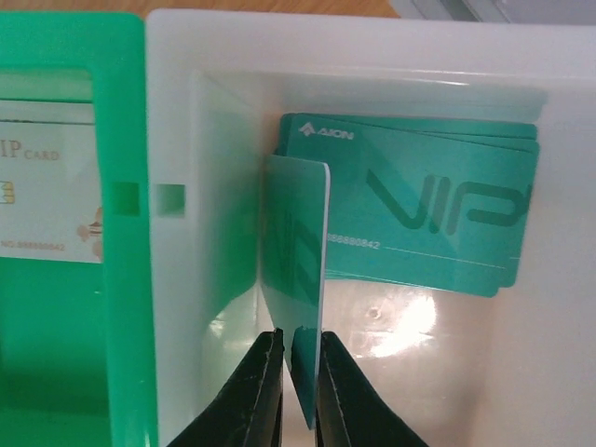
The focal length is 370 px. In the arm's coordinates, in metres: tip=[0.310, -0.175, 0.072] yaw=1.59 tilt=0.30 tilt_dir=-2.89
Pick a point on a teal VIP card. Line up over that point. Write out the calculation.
Teal VIP card: pixel (429, 211)
Where the gripper would land: (297, 350)
Gap right in the image ≈ 0.045 m
Gap up in the image ≈ 0.031 m
Image right, in the arm's axes = (cos(yaw), sin(yaw)) = (cos(1.59), sin(1.59)) = (-0.019, 1.000)
Image up, in the arm's axes = (-sin(yaw), cos(yaw)) = (-1.000, -0.019)
Move = gap right × image right + gap up × image up = 0.045 × (-0.019, 1.000) + 0.031 × (-1.000, -0.019) = (-0.032, 0.044) m
Target = tip + move = (0.310, -0.175) + (-0.032, 0.044) = (0.278, -0.131) m
Distance to move = √((-0.032)² + 0.044²) = 0.054 m
Already lined up (within 0.02 m)? 0.054 ≥ 0.02, so no
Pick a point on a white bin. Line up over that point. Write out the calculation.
White bin: pixel (495, 372)
Where the gripper would land: (297, 350)
Gap right in the image ≈ 0.078 m
Gap up in the image ≈ -0.037 m
Image right, in the arm's axes = (cos(yaw), sin(yaw)) = (cos(1.59), sin(1.59)) = (-0.019, 1.000)
Image up, in the arm's axes = (-sin(yaw), cos(yaw)) = (-1.000, -0.019)
Move = gap right × image right + gap up × image up = 0.078 × (-0.019, 1.000) + (-0.037) × (-1.000, -0.019) = (0.036, 0.079) m
Target = tip + move = (0.310, -0.175) + (0.036, 0.079) = (0.346, -0.096) m
Distance to move = √(0.036² + 0.079²) = 0.087 m
Already lined up (within 0.02 m)? 0.087 ≥ 0.02, so no
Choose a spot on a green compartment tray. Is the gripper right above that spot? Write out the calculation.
Green compartment tray: pixel (77, 358)
Where the gripper would land: (297, 350)
Gap right in the image ≈ -0.107 m
Gap up in the image ≈ -0.041 m
Image right, in the arm's axes = (cos(yaw), sin(yaw)) = (cos(1.59), sin(1.59)) = (-0.019, 1.000)
Image up, in the arm's axes = (-sin(yaw), cos(yaw)) = (-1.000, -0.019)
Move = gap right × image right + gap up × image up = -0.107 × (-0.019, 1.000) + (-0.041) × (-1.000, -0.019) = (0.043, -0.106) m
Target = tip + move = (0.310, -0.175) + (0.043, -0.106) = (0.353, -0.281) m
Distance to move = √(0.043² + (-0.106)²) = 0.114 m
Lined up (within 0.02 m)? 0.114 ≥ 0.02, so no
